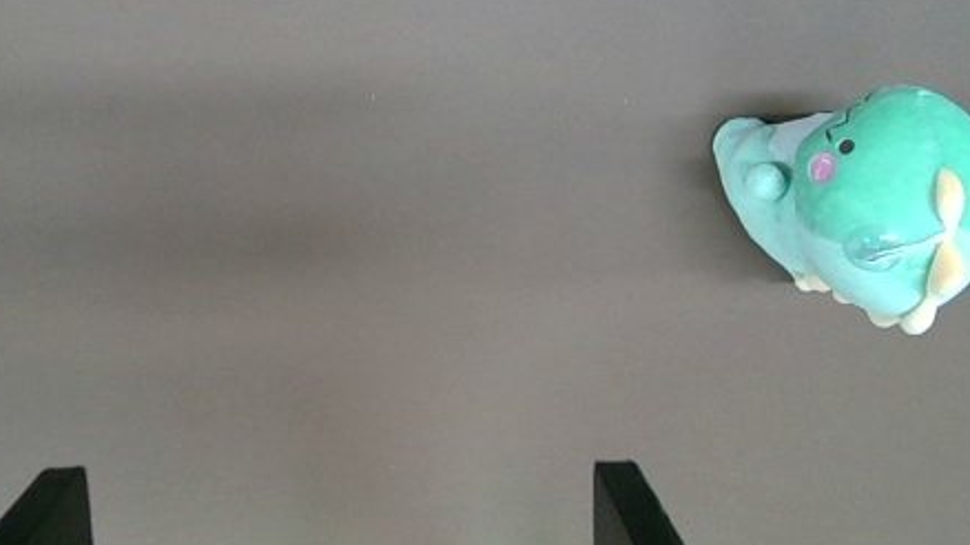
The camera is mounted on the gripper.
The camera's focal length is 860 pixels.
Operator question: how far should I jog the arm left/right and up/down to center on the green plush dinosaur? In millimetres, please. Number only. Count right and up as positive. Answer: [+257, +6]
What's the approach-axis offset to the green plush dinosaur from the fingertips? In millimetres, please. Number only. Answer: 276
